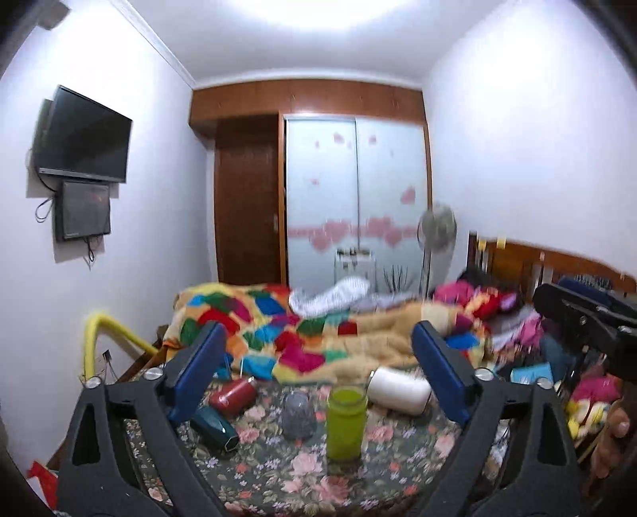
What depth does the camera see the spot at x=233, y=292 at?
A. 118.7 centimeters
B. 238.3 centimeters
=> A.
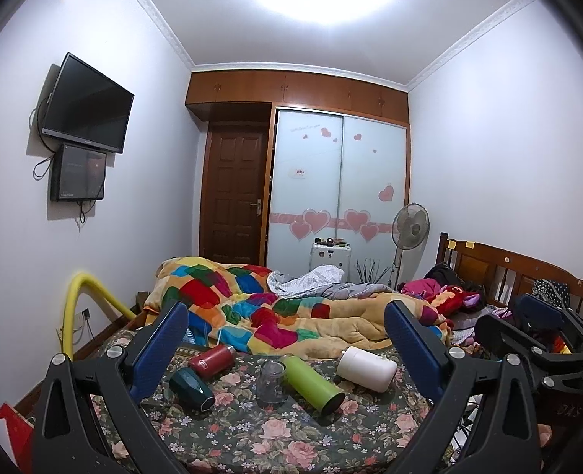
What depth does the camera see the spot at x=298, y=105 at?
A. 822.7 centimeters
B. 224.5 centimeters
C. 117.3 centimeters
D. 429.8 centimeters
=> B.
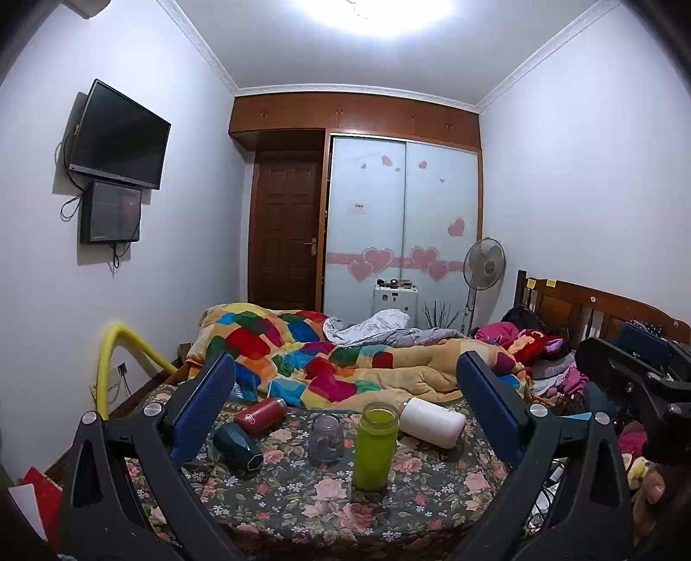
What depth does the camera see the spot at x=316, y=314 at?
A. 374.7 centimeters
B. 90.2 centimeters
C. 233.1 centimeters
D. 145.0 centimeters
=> D.
